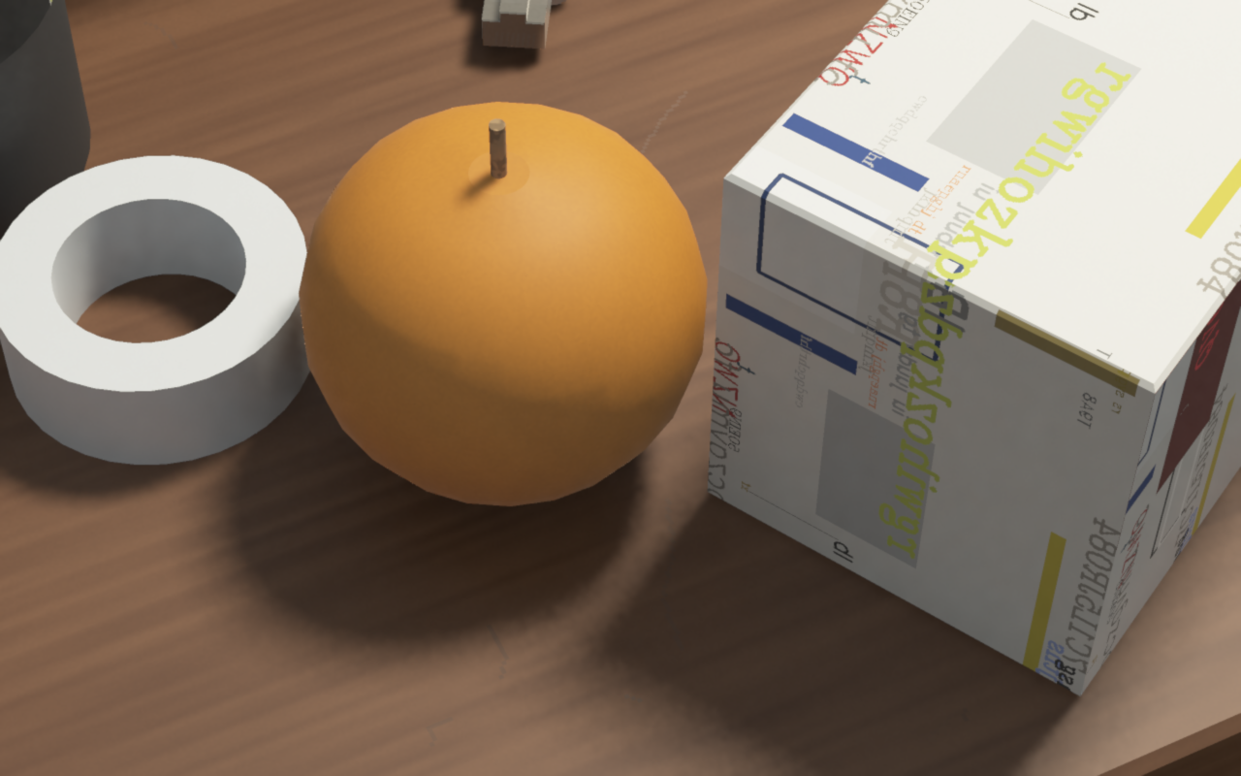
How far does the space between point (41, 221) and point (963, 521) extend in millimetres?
163

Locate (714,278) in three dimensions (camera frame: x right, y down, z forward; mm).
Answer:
(16, -19, 479)

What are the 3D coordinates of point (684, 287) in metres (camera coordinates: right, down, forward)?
(0.010, -0.015, 0.421)

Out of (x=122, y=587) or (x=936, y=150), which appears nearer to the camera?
(x=936, y=150)

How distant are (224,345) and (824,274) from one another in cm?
10.6

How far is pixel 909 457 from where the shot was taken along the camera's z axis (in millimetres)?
409

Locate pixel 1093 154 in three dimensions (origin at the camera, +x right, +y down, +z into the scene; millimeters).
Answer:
(68, -33, 394)

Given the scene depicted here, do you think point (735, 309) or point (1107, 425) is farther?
point (735, 309)

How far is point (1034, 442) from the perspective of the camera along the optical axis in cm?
38.9

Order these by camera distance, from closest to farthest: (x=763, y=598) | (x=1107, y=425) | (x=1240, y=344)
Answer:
(x=1107, y=425) → (x=1240, y=344) → (x=763, y=598)

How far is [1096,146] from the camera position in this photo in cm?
39.5

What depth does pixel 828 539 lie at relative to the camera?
1.433ft

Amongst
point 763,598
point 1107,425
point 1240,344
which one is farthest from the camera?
point 763,598

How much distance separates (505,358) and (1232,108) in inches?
4.41

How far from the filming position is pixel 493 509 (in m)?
0.447

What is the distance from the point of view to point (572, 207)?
0.411 metres

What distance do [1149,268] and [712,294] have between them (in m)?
0.112

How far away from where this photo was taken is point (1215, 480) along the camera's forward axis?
438mm

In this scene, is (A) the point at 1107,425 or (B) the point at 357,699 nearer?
(A) the point at 1107,425

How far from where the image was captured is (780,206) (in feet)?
1.274

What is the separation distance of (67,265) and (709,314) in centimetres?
10.9

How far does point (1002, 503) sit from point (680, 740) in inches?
2.43

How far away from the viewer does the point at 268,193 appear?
465 mm
